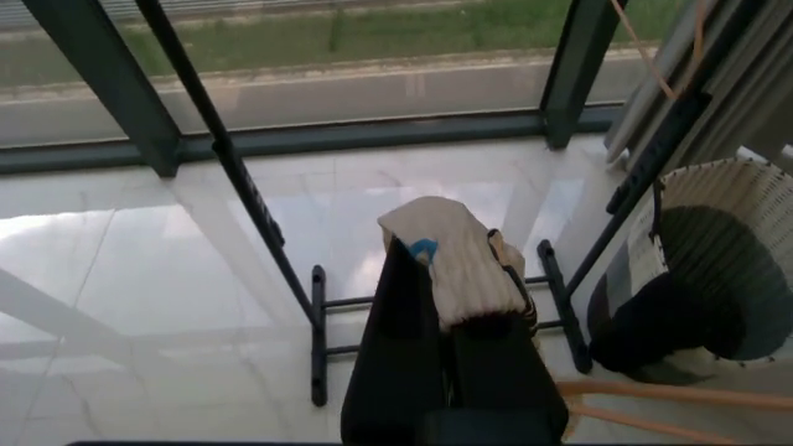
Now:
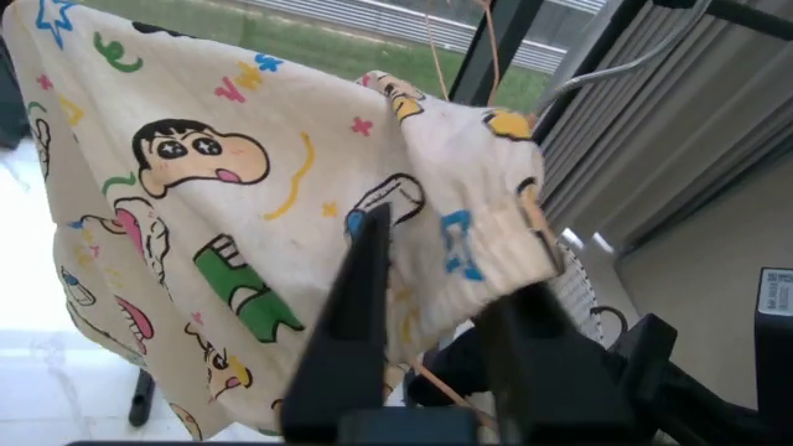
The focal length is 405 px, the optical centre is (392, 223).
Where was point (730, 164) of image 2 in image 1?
out of view
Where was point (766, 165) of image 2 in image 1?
out of view
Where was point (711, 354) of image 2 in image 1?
out of view
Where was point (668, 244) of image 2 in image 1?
out of view
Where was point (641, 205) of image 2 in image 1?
out of view
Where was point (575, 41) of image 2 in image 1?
out of view
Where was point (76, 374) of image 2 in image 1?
[258, 368]
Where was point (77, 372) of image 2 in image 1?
[259, 366]
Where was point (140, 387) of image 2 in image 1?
[313, 375]
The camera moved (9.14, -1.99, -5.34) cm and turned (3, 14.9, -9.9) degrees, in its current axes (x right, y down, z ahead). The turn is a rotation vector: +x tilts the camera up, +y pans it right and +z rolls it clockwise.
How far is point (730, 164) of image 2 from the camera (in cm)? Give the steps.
Match in image 1: out of view, so can't triangulate
Depth: about 150.0 cm
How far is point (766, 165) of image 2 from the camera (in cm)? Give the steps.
Match in image 1: out of view, so can't triangulate
Depth: about 143.8 cm
